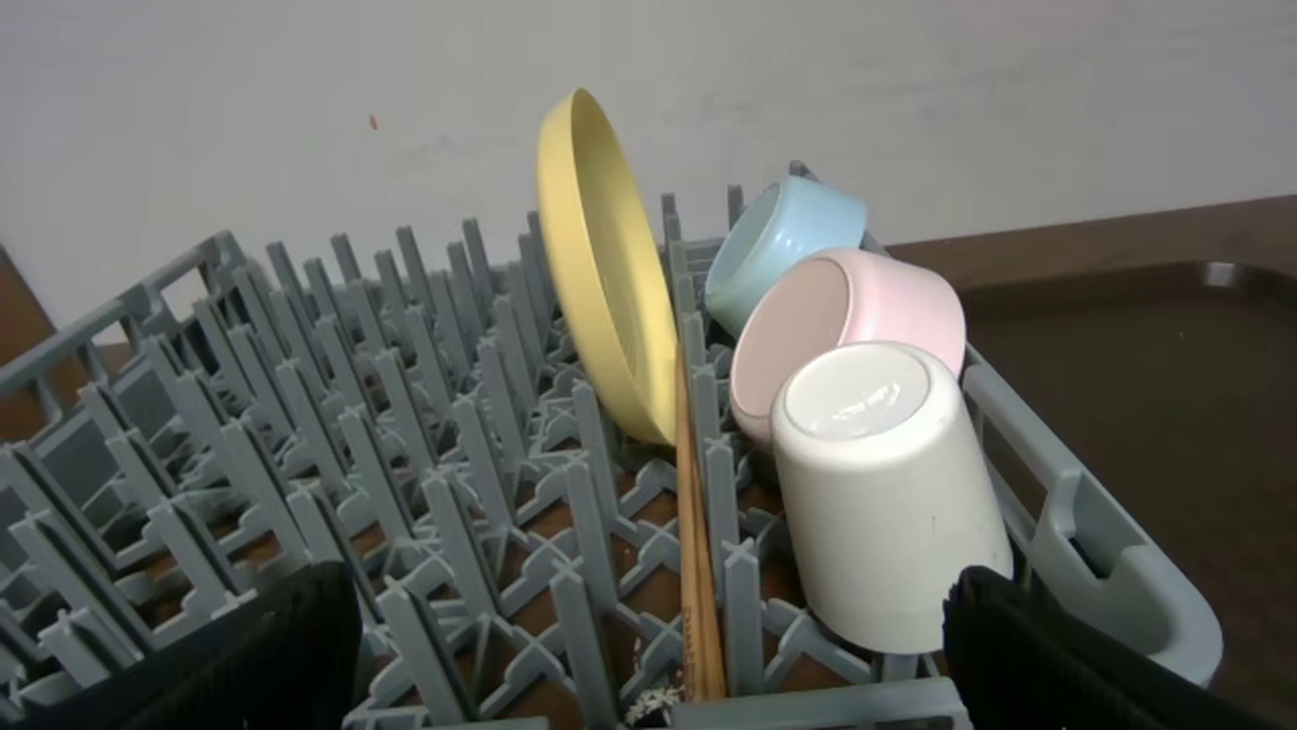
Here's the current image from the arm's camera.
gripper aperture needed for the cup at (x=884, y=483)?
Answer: It's about 0.062 meters across.
